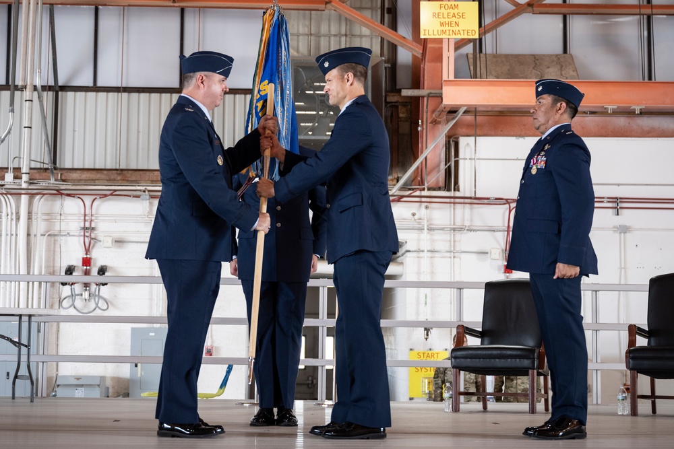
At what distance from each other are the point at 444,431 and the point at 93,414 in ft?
6.58

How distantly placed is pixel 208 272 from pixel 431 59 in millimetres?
8297

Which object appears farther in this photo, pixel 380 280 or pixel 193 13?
pixel 193 13

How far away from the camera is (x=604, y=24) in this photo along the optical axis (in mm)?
11500

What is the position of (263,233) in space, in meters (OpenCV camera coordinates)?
(-0.33, 0.04, 3.46)

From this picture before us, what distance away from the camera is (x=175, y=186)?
3191 mm

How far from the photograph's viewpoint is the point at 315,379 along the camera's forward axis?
46.4 ft

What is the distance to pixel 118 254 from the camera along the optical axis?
1091 cm

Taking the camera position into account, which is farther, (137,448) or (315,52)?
(315,52)

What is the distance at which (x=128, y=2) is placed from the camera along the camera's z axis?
1087 cm

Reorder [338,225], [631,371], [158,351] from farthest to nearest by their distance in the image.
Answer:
[158,351], [631,371], [338,225]

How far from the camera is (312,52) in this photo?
1129 cm

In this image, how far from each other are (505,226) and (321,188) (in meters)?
7.03

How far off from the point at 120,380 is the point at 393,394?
4.39m

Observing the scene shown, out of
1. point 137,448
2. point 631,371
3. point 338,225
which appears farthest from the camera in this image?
point 631,371

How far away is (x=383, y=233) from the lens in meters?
3.18

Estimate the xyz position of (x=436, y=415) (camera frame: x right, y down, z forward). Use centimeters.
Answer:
(62, 118, 469)

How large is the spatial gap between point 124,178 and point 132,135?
652mm

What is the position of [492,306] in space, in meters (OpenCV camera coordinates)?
(1.19, 0.63, 5.77)

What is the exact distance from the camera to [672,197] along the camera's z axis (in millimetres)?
10711

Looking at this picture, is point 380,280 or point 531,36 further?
point 531,36

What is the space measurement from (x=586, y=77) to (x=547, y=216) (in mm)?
8717

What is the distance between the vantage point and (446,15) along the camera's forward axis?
8555mm
